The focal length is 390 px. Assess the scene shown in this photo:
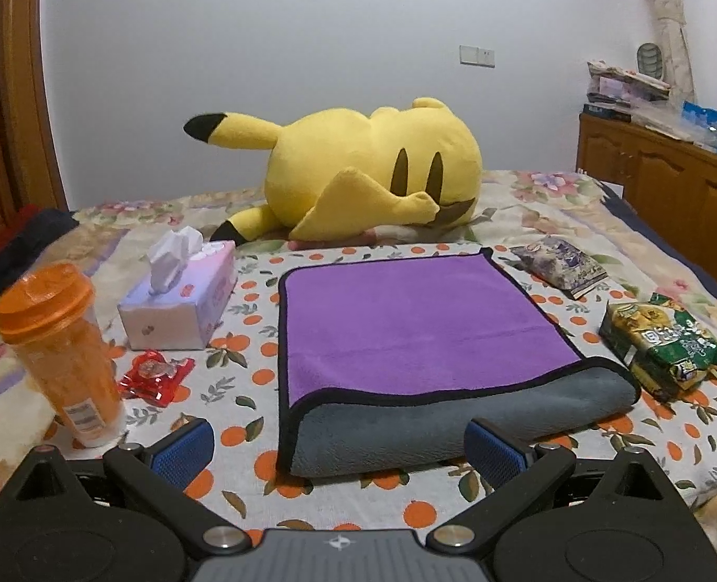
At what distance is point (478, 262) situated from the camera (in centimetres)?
53.2

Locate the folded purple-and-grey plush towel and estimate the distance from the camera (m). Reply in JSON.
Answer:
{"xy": [406, 325], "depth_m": 0.396}

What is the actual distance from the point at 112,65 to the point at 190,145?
1.906 feet

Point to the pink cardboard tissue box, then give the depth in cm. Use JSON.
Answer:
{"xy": [181, 304], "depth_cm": 34.2}

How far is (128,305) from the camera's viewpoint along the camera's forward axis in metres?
0.341

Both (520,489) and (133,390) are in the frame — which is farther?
(133,390)

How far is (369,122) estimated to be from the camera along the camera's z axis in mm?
655

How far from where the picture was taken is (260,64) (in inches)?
55.58

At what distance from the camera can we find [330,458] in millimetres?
230

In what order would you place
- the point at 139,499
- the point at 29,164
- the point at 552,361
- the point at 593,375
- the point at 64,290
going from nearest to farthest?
the point at 139,499 → the point at 64,290 → the point at 593,375 → the point at 552,361 → the point at 29,164

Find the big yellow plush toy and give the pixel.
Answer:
[375, 168]

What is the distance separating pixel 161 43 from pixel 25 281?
162.8 cm

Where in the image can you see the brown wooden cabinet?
(679, 178)

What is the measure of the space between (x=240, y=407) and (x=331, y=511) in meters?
0.122

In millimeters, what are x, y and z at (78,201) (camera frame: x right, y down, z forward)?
(-1368, -486, 1535)

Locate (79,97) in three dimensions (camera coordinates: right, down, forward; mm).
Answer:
(-1258, -949, 1295)

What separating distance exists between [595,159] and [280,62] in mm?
1520

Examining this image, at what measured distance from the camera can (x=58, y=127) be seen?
133.6 centimetres

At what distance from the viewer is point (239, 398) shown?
1.009ft

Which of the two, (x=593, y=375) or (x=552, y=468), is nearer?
(x=552, y=468)

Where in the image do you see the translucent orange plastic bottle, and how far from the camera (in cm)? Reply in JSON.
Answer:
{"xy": [58, 351], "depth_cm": 20.3}

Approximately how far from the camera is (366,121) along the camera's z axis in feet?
2.142
